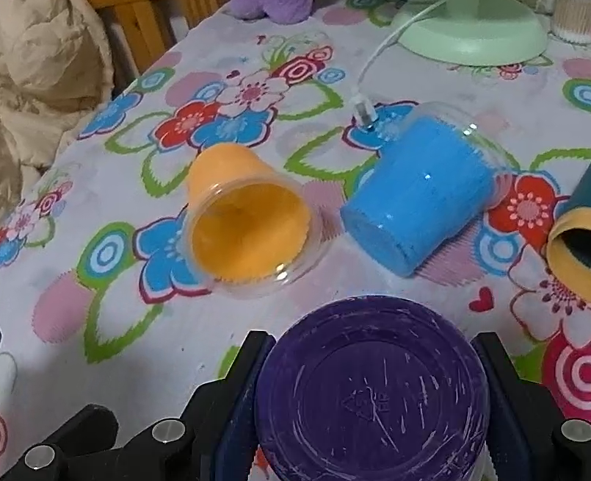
(1) Say the depth of the point at [124, 187]. (in centimetres) A rough figure will do. Return JSON.
Solution: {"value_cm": 36}
(2) Estimate the real-world distance between the point at [50, 360] and the point at [387, 429]. (in centimetres) A rough figure will do. Return JSON.
Solution: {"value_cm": 26}
(3) Tell which is farther away: the purple cup at pixel [372, 413] or the point at [279, 8]. Return JSON.
Solution: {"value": "point at [279, 8]"}
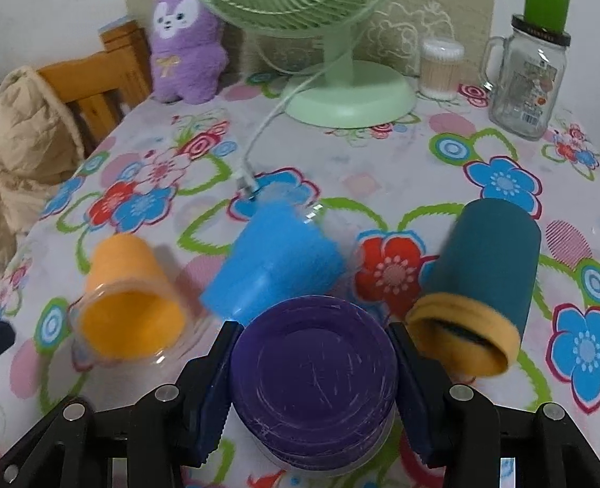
(4) Say the depth of the purple cup at pixel [314, 375]. (in centimetres) A rough figure will do. Return JSON.
Solution: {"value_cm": 9}
(5) Estimate the real-world distance between the teal cup at pixel [484, 277] and the purple cup at pixel [314, 375]. (in centimetres) A rough figure will do. Return JSON.
Solution: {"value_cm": 11}
(6) Tell which is farther away: the teal cup at pixel [484, 277] or the point at [237, 50]. Return JSON.
Solution: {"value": "point at [237, 50]"}
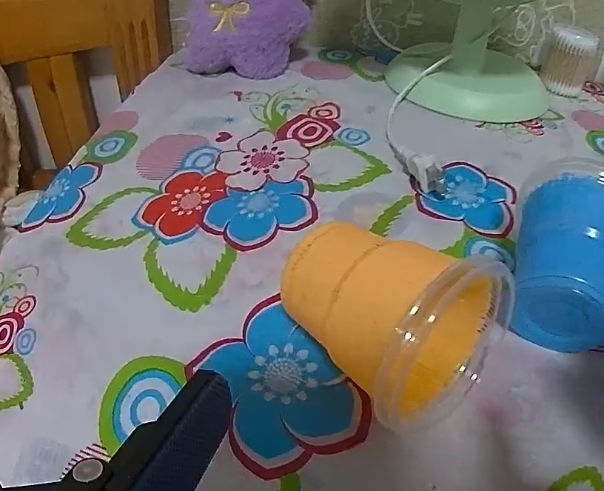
(7) Say the depth of the blue cup at pixel [575, 261]. (in centimetres) A rough figure will do. Return JSON.
Solution: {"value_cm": 18}
(8) Estimate the real-world distance between the point at [285, 25] and the point at [212, 480]. (in centimetres) A rough figure will do. Return JSON.
Solution: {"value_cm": 40}
(9) Tell which is farther away: the orange cup at pixel [388, 312] or the point at [274, 174]. Return JSON.
Solution: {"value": "point at [274, 174]"}
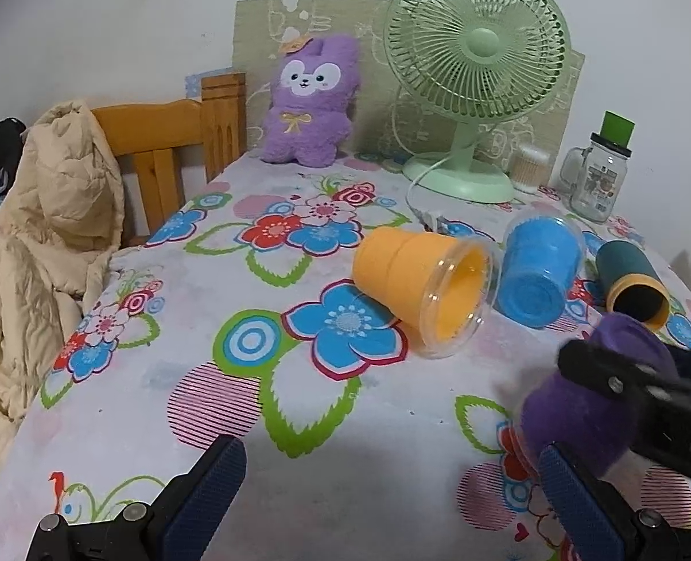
(10) Say the depth of the purple cup at pixel [587, 412]. (in centimetres) A rough figure will do. Return JSON.
Solution: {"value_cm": 12}
(11) Estimate the real-world distance between the purple cup at pixel [587, 412] and the point at [325, 262]. (in centimetres) A rough figure will do. Return JSON.
Solution: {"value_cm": 23}
(12) Tell which is farther away: the point at [166, 328] or the point at [437, 538]. Return JSON.
Solution: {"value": "point at [166, 328]"}
